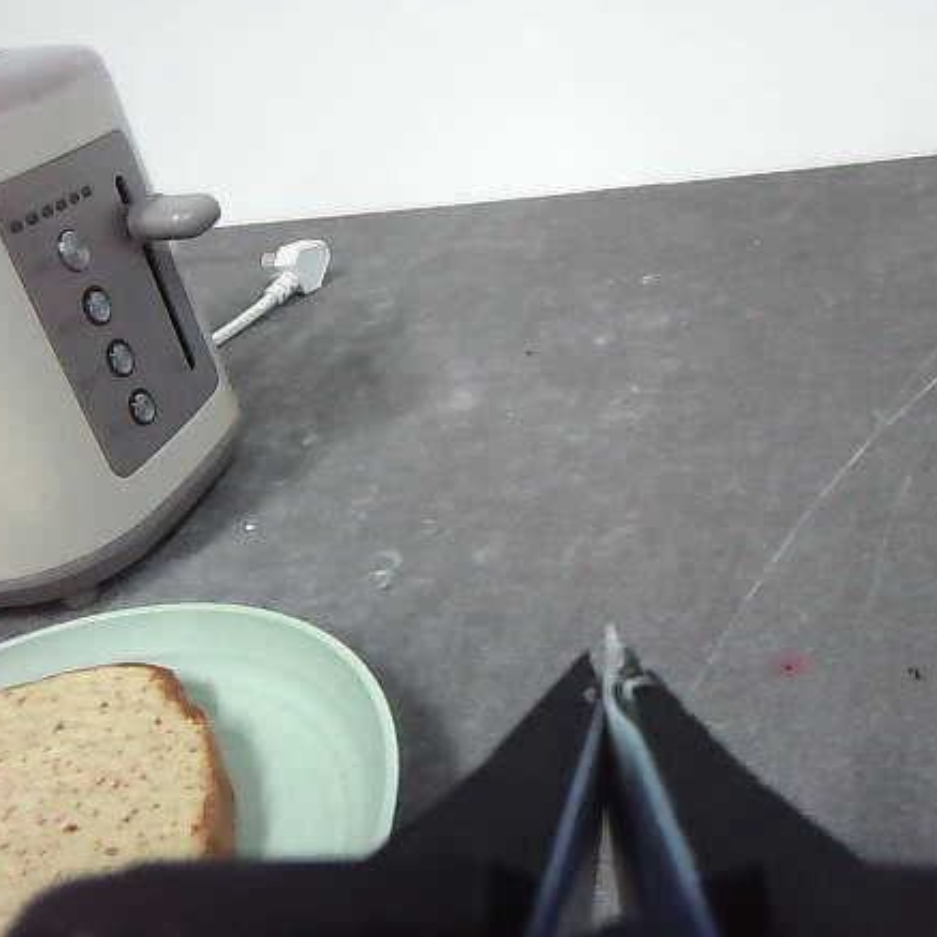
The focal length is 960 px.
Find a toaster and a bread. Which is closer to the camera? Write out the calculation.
Toaster: at (73, 412), depth ~ 34.5 cm
Bread: at (73, 772), depth ~ 27.2 cm
Comparison: 27.2 < 34.5
Answer: bread
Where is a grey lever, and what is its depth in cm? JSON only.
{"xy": [185, 215], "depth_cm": 36.6}
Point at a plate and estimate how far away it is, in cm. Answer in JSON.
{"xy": [294, 706], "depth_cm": 30.4}
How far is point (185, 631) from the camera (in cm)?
32.3
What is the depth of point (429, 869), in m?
0.058
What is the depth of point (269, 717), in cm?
30.5
